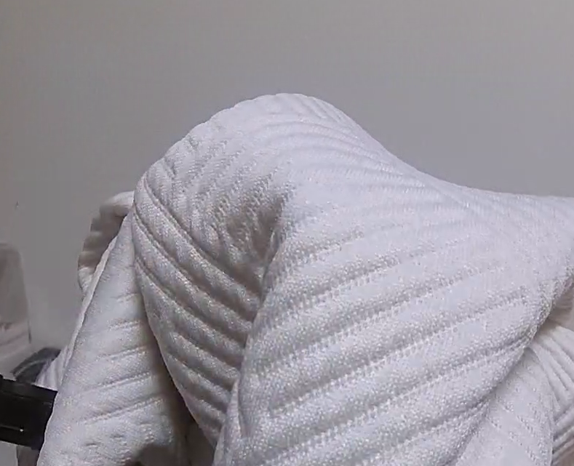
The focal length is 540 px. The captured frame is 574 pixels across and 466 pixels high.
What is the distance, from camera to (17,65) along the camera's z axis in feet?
3.25

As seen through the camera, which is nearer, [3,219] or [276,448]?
[276,448]

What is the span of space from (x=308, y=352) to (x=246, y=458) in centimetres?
1.6

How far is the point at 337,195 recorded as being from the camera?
0.07m

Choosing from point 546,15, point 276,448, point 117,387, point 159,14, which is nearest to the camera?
point 276,448

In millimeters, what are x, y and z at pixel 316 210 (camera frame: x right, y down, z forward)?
(4, -3, 73)

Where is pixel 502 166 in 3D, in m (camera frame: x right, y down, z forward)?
(0.322, -0.111, 0.783)

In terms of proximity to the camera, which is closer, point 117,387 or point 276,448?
point 276,448

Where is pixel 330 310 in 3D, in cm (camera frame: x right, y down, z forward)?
(0.5, 1.0, 6.8)

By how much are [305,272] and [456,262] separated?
2.0cm

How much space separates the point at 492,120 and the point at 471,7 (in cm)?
18.6

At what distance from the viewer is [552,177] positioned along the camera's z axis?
76.3 cm

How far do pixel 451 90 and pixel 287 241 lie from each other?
0.79 m

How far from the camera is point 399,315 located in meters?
0.07

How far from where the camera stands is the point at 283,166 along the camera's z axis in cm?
8.1

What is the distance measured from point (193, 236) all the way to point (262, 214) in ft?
0.04

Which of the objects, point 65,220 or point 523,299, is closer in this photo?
point 523,299

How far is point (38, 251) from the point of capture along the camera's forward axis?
3.355 feet

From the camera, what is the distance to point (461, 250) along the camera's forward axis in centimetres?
7.2

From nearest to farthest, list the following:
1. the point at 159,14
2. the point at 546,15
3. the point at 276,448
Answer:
1. the point at 276,448
2. the point at 546,15
3. the point at 159,14

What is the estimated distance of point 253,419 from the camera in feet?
0.22

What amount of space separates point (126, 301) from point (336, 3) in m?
0.83

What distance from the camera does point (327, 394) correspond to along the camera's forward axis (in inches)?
2.53
